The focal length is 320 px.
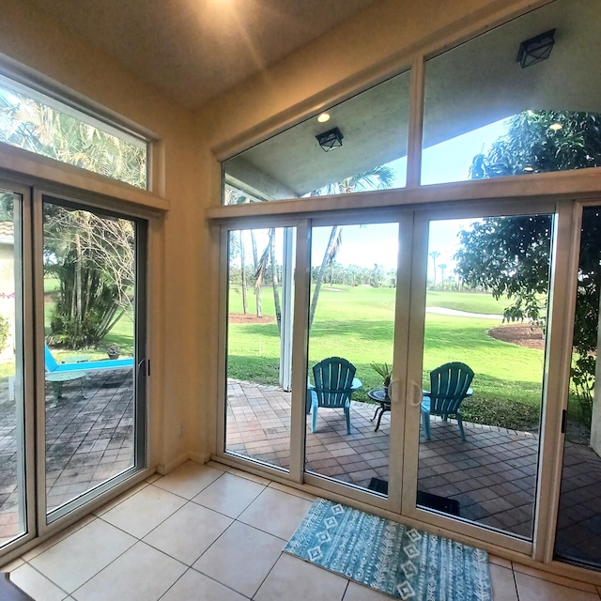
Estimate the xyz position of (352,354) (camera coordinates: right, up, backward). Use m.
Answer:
(0.41, -0.42, -2.55)

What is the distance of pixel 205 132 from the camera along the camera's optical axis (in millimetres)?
2889

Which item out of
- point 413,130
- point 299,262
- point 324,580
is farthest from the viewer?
point 299,262

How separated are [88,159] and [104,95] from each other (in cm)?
44

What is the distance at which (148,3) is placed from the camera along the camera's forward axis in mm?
1987

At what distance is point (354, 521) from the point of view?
2334 millimetres

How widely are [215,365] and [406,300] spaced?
181cm

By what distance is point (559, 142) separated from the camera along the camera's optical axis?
1.92m

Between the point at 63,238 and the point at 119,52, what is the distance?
1.32 m

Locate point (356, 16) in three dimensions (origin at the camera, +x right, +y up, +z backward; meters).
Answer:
(0.39, 1.97, -2.25)

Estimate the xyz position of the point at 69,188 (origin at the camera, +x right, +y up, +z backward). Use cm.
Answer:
(-149, 72, -209)

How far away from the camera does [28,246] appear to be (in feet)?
6.41

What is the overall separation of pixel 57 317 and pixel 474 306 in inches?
109

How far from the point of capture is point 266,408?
3.08 metres

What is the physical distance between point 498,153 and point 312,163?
1298mm

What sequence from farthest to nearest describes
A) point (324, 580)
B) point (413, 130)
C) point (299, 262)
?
point (299, 262) → point (413, 130) → point (324, 580)

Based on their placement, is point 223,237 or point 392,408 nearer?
point 392,408

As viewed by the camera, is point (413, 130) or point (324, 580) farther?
point (413, 130)

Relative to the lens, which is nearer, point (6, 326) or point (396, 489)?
point (6, 326)

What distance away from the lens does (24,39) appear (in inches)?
70.1

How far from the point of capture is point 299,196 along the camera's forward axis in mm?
2551

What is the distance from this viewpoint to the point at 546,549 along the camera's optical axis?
1.99m

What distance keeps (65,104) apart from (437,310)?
2.78m
